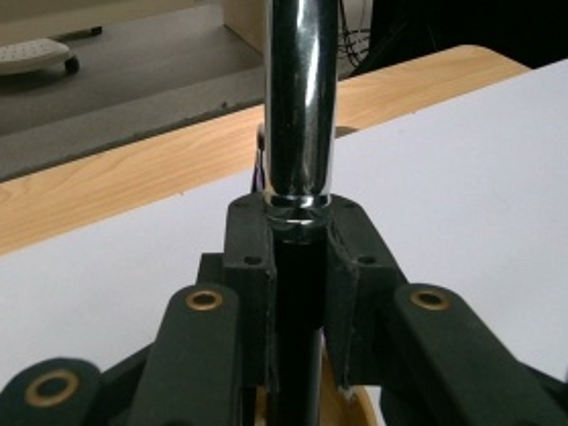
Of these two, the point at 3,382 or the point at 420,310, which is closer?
the point at 420,310

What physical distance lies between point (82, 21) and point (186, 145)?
40.66 inches

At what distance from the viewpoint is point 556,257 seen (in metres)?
0.26

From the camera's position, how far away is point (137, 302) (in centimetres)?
22.5

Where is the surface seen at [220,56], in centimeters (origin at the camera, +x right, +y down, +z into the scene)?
(-25.4, -62.6, 173.8)

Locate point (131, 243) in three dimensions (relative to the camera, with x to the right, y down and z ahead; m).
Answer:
(-0.089, 0.018, 0.252)

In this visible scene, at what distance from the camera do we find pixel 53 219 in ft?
0.95

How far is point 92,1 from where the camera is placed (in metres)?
1.13

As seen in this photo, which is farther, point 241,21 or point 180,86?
point 241,21

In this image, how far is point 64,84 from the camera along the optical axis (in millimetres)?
1550

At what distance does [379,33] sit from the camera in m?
1.36

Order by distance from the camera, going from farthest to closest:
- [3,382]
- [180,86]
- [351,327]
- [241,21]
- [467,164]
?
1. [241,21]
2. [180,86]
3. [467,164]
4. [3,382]
5. [351,327]

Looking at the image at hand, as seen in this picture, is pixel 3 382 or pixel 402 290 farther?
pixel 3 382

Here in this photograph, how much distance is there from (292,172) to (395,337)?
0.128 ft

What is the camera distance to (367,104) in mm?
407

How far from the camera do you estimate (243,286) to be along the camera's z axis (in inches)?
3.04

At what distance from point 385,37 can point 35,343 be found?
1306 millimetres

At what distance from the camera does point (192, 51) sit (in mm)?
1759

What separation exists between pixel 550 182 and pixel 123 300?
28.3 cm

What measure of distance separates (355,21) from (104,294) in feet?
5.72

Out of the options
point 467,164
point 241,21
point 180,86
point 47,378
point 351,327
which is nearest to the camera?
point 47,378

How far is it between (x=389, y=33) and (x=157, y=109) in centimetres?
76.6

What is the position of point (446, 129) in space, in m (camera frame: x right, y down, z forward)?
(0.124, -0.064, 0.350)
